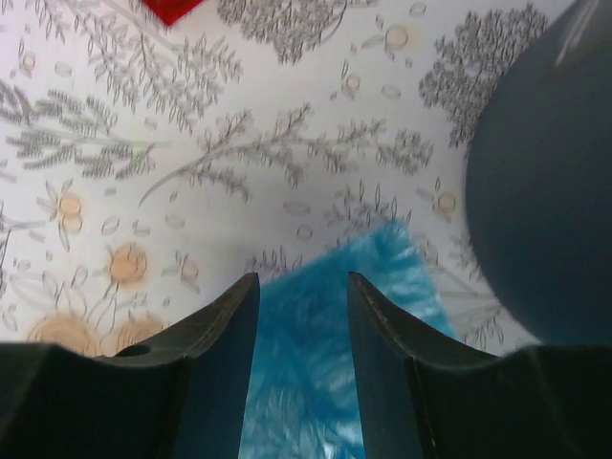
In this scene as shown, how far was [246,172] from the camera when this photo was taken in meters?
0.17

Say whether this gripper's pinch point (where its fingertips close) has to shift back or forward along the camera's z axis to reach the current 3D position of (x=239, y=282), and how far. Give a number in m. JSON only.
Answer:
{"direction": "back", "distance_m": 0.019}

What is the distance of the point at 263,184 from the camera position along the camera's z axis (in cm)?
16.5

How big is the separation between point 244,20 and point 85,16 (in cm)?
7.2

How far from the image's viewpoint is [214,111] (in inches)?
6.48

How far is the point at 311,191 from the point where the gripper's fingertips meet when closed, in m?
0.04

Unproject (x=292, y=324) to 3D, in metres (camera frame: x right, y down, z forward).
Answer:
(-0.006, 0.041, 0.170)

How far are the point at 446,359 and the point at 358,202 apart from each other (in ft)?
0.33

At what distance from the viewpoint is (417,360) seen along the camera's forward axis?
0.07m

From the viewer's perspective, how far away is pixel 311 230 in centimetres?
16.6

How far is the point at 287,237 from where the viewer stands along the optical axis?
16.7 cm

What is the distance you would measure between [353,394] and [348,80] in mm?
138

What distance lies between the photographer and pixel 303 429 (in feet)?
0.57

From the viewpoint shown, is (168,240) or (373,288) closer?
(373,288)

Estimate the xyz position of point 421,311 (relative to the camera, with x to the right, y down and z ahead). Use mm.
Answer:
(50, 34, 164)

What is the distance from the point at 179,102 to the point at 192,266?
0.240 ft

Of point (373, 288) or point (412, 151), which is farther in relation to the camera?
point (412, 151)

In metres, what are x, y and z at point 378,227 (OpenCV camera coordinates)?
(0.031, -0.003, 0.163)

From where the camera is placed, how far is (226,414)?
0.08 metres

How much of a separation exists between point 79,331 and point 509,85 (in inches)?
8.40

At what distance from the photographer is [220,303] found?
0.355ft

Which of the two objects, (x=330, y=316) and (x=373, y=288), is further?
(x=330, y=316)

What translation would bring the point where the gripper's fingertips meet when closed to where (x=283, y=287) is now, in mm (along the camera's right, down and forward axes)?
(-9, 5, 19)

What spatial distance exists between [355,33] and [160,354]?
146 mm

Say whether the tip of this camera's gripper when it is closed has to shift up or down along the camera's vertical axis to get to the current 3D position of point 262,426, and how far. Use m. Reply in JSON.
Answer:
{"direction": "down", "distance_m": 0.070}
